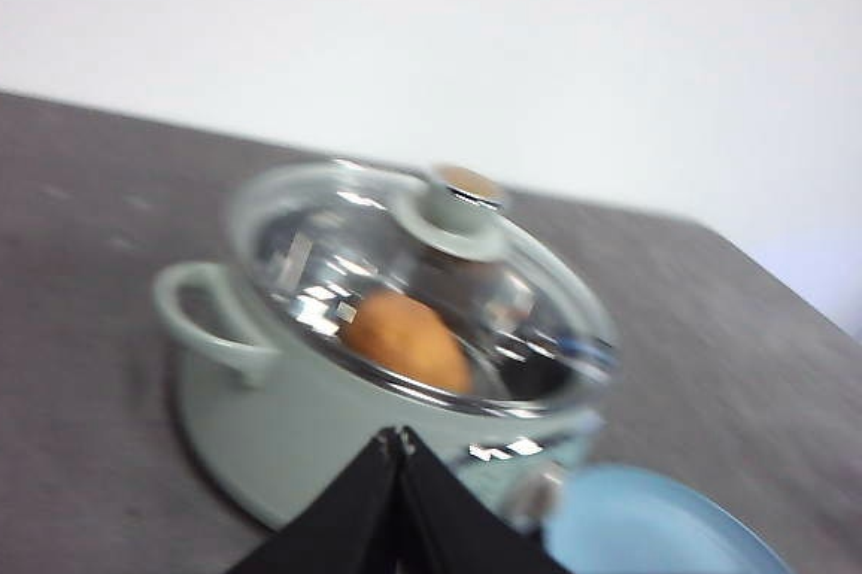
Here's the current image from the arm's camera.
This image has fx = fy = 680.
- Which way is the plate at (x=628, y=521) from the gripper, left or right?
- right
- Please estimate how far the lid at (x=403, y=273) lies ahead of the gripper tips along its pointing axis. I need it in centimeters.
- ~27.4 cm
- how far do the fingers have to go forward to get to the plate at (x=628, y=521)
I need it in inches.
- ~10.9 in
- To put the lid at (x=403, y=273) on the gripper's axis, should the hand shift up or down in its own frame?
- down
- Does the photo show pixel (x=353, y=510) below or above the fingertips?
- below
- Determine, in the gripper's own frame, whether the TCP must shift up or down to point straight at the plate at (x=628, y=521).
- down
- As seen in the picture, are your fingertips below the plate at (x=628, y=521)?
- no
